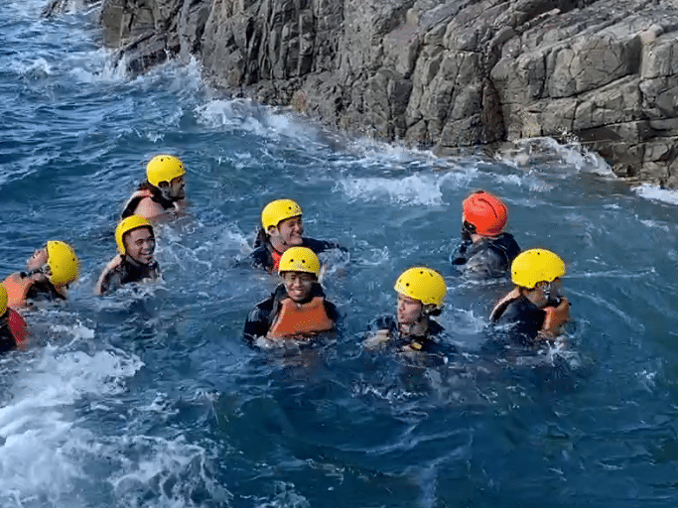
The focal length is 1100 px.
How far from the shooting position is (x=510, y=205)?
16319 mm

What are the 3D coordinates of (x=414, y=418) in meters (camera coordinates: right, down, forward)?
(0.76, 1.66, 11.17)

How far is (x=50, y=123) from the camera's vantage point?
67.9 feet

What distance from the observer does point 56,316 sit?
13.1 meters

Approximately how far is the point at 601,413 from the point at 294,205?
15.1 feet

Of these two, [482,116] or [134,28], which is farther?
[134,28]

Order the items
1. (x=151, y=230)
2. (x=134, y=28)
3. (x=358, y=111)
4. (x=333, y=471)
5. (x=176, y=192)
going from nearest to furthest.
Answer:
(x=333, y=471) < (x=151, y=230) < (x=176, y=192) < (x=358, y=111) < (x=134, y=28)

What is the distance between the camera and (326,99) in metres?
19.7

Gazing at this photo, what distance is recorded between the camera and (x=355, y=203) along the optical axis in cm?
1670

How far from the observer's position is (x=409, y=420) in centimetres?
1115

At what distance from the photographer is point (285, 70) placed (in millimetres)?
20730

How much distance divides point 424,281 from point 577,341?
2209 millimetres

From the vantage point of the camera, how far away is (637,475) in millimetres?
10442

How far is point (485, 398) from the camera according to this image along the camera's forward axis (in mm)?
11432

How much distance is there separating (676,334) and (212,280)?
5.75 m

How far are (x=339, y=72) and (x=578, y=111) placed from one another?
468 cm

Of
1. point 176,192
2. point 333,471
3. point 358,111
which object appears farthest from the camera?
point 358,111

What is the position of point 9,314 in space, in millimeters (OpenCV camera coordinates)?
(-3632, 661, 12008)

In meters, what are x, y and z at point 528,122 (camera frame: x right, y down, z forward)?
(2.97, -2.06, 17.54)

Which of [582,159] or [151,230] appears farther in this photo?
[582,159]

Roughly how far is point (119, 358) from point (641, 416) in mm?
5590

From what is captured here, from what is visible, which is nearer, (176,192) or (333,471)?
(333,471)

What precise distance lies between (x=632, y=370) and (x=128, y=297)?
592cm
